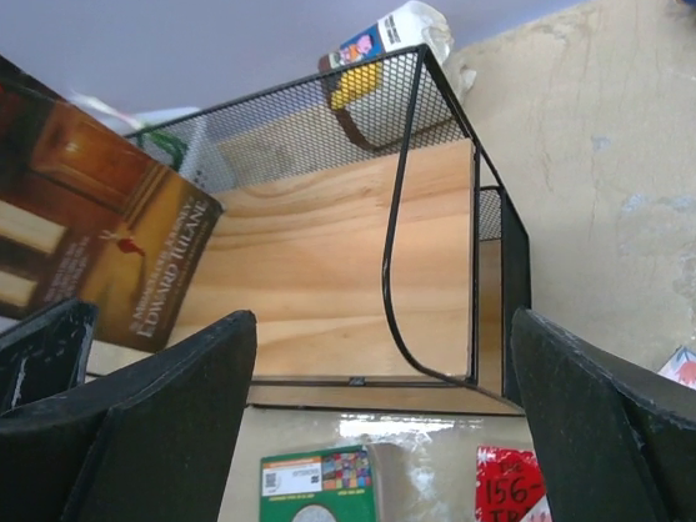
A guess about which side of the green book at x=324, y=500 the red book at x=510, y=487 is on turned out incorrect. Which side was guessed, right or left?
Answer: Left.
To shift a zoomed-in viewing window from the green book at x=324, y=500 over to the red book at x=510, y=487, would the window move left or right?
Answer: Right.
